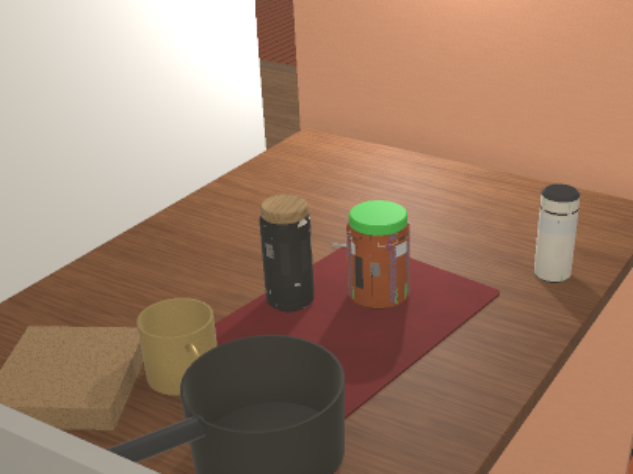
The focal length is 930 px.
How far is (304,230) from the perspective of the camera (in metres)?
1.210

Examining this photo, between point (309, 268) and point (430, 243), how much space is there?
0.851ft

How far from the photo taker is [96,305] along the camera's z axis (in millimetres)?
1301

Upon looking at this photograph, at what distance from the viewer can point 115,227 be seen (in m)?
1.645

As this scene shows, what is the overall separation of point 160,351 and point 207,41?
818mm

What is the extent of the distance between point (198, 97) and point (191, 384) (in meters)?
0.862

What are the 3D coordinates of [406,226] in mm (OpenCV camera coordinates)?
(119, -14, 1226)

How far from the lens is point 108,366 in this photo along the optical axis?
3.659ft

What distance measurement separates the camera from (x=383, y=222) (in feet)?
3.941

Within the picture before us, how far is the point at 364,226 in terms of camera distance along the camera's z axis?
1.200m

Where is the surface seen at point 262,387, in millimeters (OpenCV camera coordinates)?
(-62, 173, 1070)

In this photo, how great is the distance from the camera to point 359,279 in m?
1.238

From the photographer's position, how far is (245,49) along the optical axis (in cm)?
183.6

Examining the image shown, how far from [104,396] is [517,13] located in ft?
2.960

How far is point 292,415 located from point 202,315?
0.579ft

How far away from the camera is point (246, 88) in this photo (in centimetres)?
186.8

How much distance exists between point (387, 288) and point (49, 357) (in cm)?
43.1

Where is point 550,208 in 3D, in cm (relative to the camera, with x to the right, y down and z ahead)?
(31.8, -3.9, 125.0)
